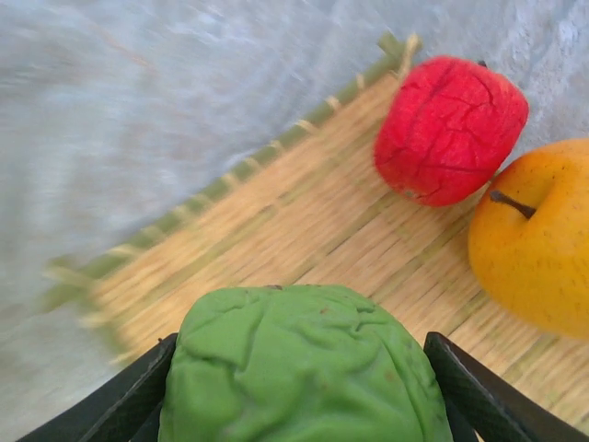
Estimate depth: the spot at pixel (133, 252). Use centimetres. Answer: Around 16.9 centimetres.
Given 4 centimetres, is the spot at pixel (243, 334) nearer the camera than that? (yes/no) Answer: No.
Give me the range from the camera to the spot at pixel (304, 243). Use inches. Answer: Around 7.3 inches.
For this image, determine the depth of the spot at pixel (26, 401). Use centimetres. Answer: Around 16.9 centimetres.
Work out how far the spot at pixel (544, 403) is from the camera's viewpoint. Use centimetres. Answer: Around 16.7 centimetres.
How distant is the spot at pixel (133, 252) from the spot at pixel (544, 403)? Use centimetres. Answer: Around 20.5 centimetres.
